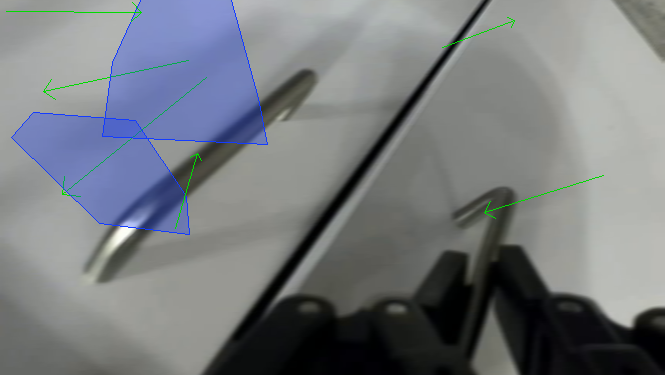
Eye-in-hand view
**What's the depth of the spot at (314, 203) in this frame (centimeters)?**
21.4 cm

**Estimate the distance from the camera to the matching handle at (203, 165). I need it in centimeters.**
18.6 cm

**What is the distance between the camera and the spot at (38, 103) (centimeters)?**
17.4 cm

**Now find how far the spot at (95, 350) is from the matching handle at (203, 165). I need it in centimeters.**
6.5 cm

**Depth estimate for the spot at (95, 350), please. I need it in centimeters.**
14.7 cm

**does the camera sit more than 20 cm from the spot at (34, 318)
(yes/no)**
no

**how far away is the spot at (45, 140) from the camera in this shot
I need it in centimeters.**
16.9 cm

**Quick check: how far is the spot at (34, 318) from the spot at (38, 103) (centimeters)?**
6.5 cm

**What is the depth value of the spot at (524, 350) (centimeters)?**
13.1 cm

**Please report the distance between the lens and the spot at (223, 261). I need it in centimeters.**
18.1 cm

